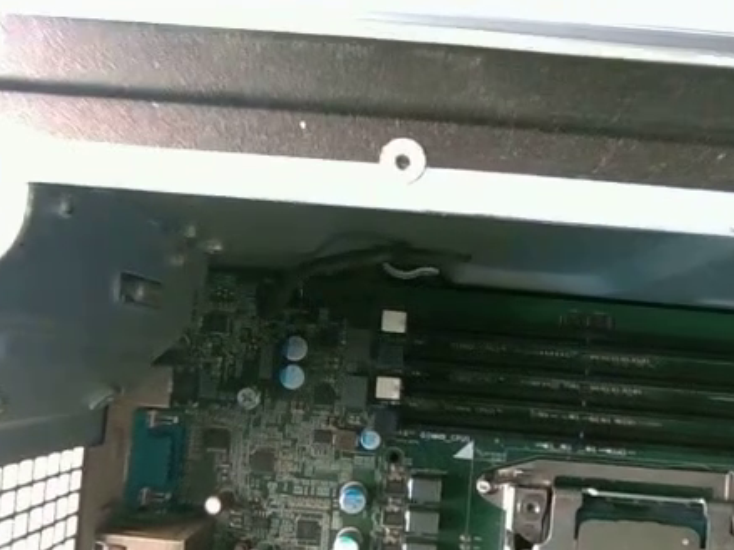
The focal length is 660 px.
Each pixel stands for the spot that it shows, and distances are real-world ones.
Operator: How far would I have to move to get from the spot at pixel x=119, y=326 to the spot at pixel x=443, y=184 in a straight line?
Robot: Measured in 3D, the distance from the spot at pixel x=119, y=326 to the spot at pixel x=443, y=184 is 9.2 centimetres.
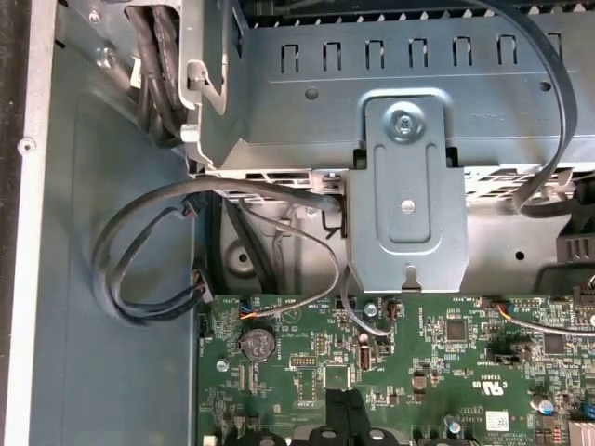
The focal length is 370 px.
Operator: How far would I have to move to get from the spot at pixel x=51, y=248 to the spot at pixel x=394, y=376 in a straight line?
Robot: Measured in 3D, the distance from the spot at pixel x=51, y=248 to the spot at pixel x=394, y=376 is 19.6 centimetres.
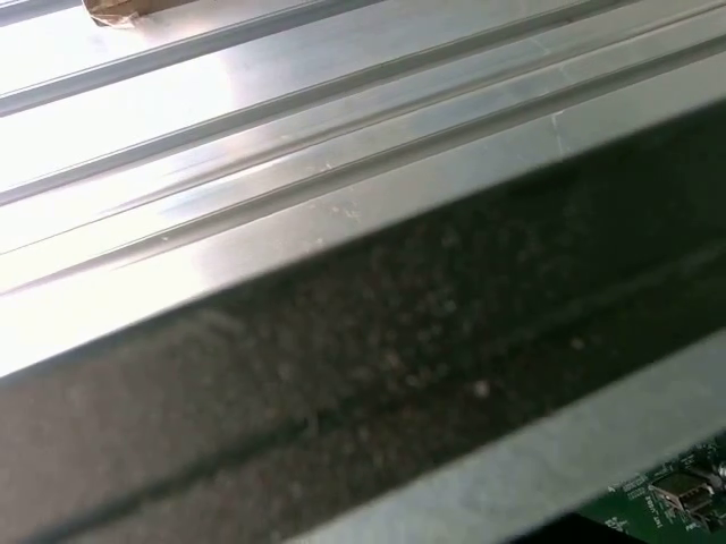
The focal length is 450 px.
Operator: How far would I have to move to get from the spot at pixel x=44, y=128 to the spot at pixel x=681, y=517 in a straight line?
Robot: Measured in 3D, the distance from the spot at pixel x=44, y=128 to the spot at pixel x=681, y=517 is 30.9 centimetres.
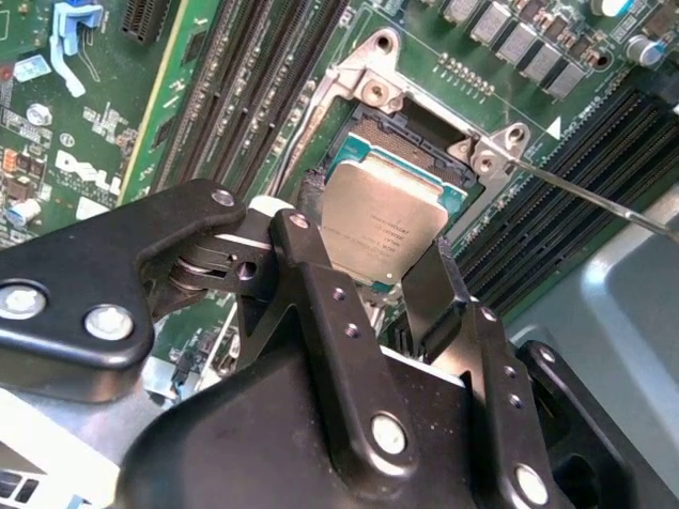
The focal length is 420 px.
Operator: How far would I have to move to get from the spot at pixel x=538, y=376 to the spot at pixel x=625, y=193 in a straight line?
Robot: Measured in 3D, the distance from the spot at pixel x=538, y=376 to the spot at pixel x=625, y=193 is 9.0 centimetres.
